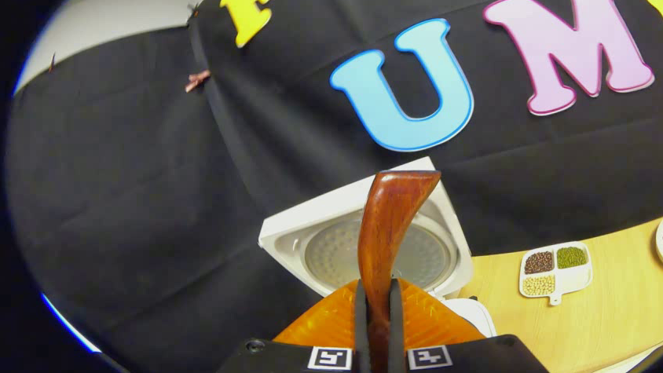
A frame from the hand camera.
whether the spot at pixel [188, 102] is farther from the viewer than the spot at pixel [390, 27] Yes.
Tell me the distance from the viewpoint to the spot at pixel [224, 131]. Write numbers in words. Seventy-nine centimetres.
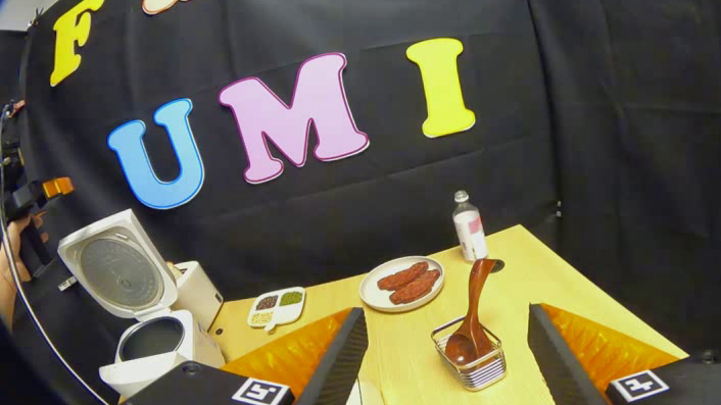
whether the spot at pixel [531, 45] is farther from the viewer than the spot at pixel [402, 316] Yes.
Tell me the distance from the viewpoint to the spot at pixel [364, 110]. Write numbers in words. Eighty-four centimetres.
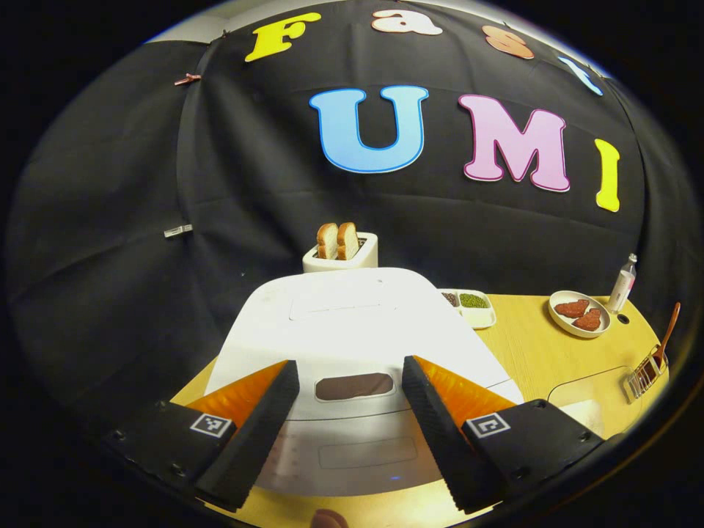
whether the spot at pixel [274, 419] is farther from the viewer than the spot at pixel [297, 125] No.
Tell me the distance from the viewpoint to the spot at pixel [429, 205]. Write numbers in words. Fifty-seven centimetres.
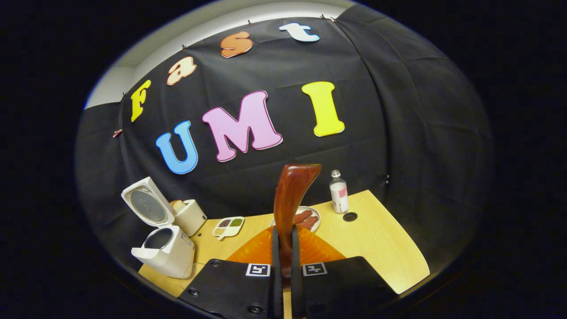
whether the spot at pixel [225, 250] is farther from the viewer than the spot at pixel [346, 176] No.
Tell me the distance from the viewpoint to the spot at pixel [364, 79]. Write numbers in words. Fifty-six centimetres.
